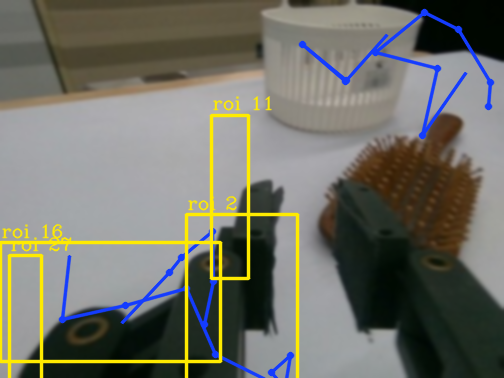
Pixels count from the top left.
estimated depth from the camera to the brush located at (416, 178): 0.22 meters
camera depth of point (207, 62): 1.51 meters
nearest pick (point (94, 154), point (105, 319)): point (105, 319)
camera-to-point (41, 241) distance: 0.22 meters
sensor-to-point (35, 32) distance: 1.18 meters
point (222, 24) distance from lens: 1.43 meters
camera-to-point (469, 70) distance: 0.53 meters
